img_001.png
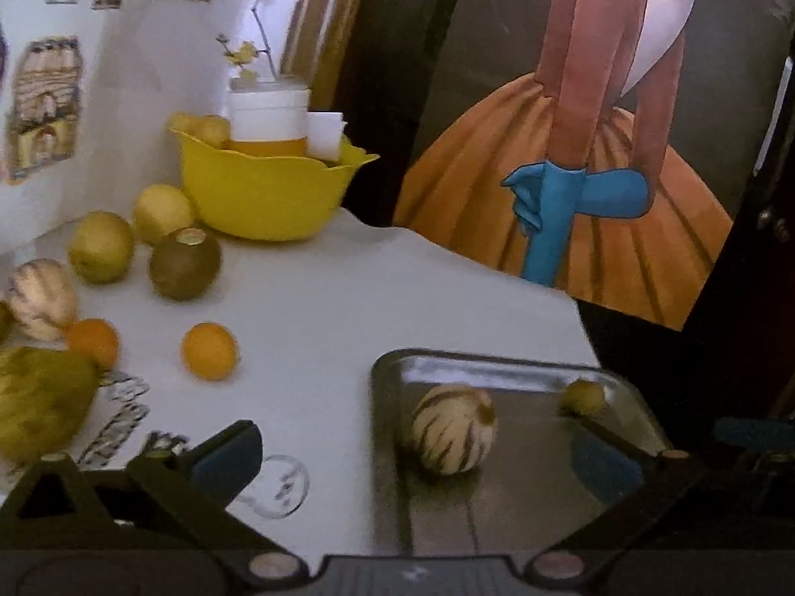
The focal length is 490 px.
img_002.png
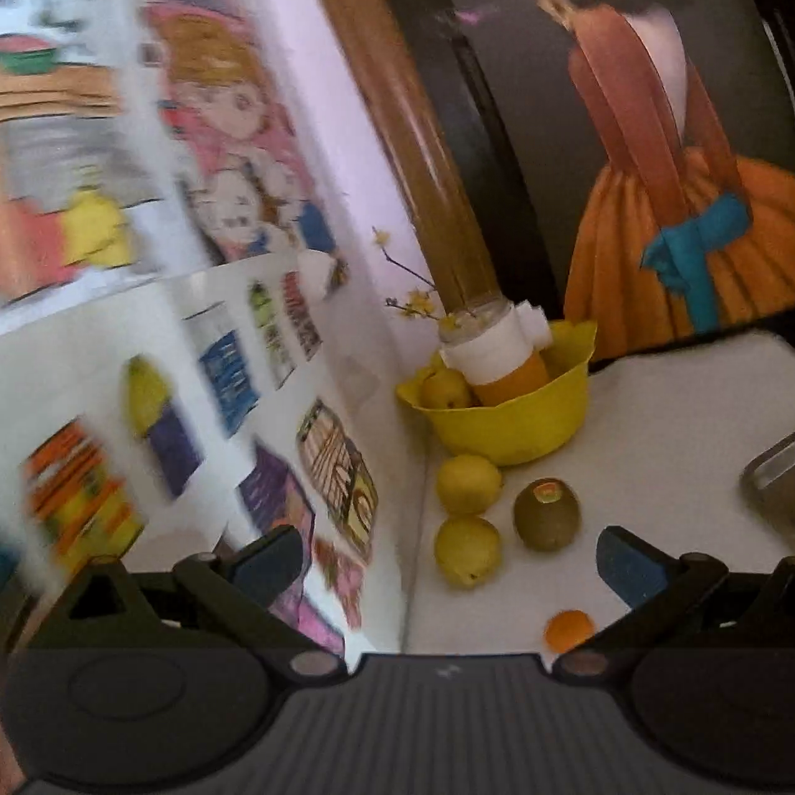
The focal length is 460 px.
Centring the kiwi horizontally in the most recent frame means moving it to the left.
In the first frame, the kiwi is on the left.
